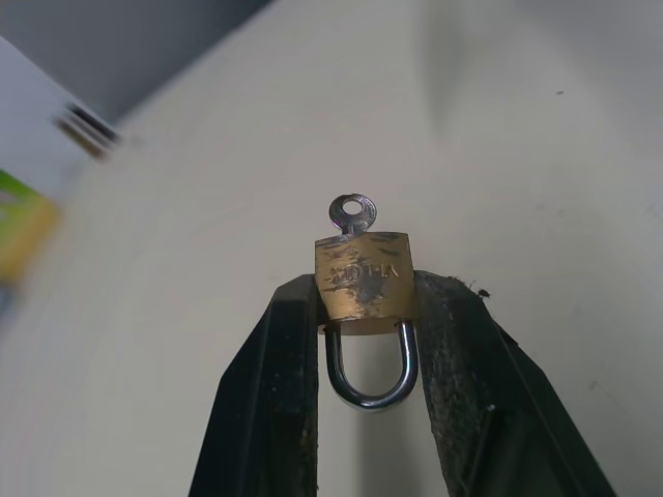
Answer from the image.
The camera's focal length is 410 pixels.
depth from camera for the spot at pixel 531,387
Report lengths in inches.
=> 2.5 inches or so.
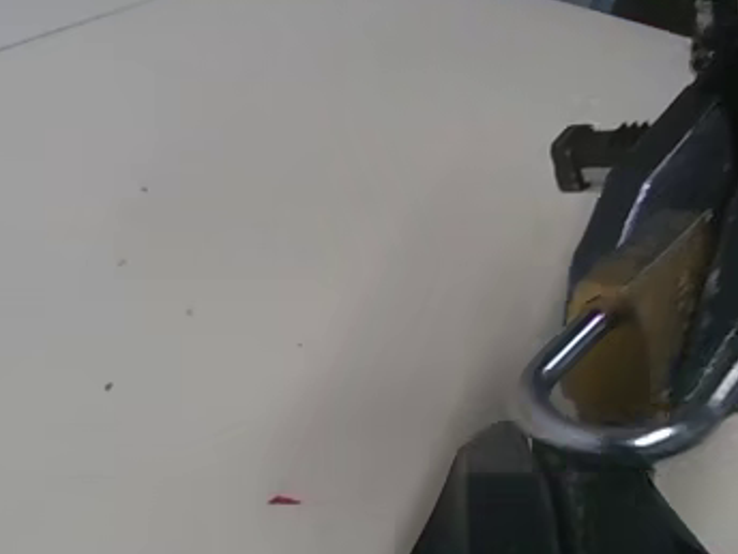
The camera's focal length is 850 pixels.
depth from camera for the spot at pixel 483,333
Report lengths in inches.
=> 10.1 inches or so.
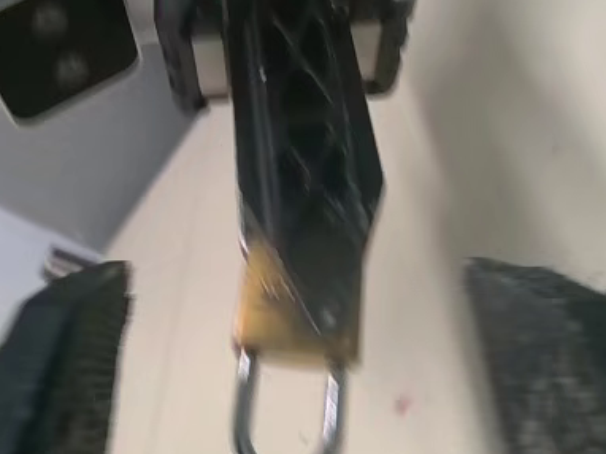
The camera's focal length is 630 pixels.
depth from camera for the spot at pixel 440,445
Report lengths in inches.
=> 7.6 inches or so.
